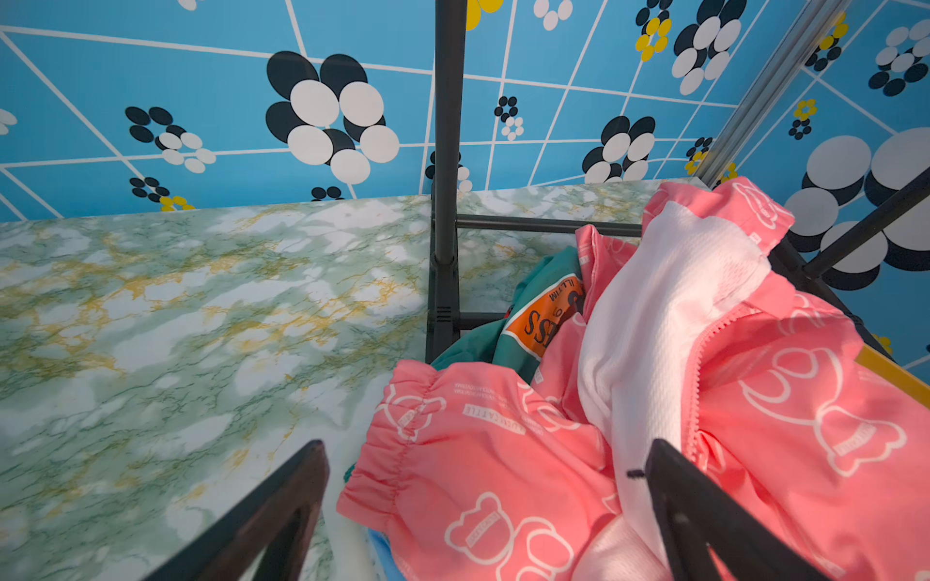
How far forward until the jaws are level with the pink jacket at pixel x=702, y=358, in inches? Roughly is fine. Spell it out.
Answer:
three inches
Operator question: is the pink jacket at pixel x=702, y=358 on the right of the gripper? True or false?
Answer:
true
